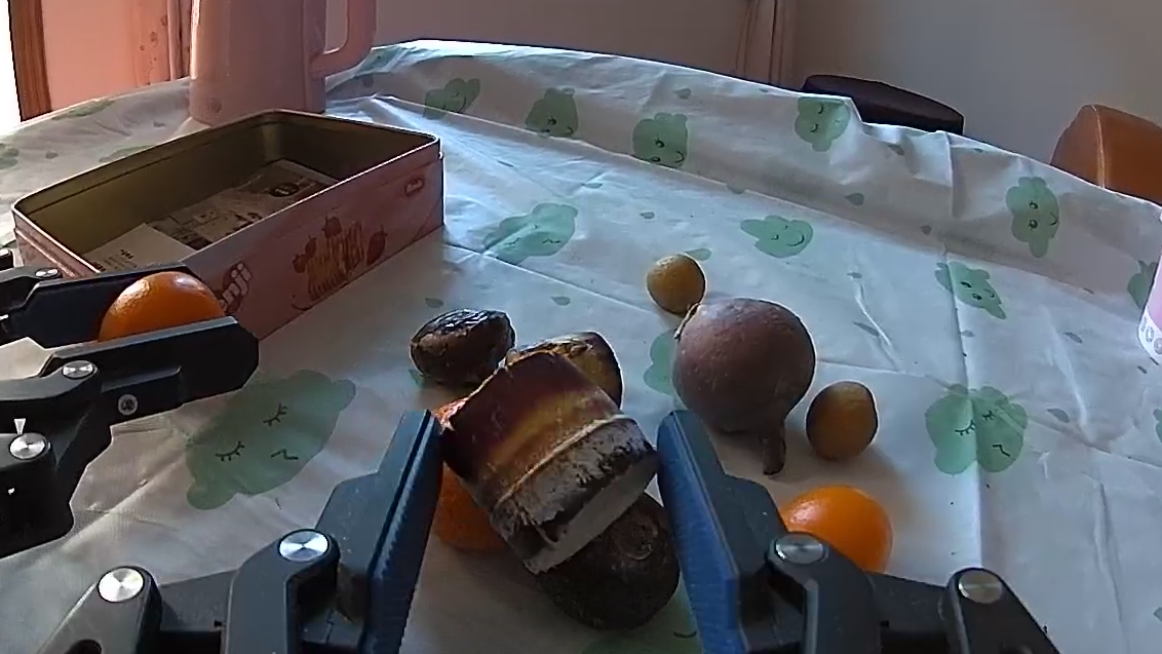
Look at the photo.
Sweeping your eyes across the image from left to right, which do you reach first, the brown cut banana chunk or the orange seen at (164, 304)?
the orange
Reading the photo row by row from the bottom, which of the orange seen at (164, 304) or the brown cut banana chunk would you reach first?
the brown cut banana chunk
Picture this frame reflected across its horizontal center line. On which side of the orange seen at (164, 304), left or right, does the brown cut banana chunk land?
right
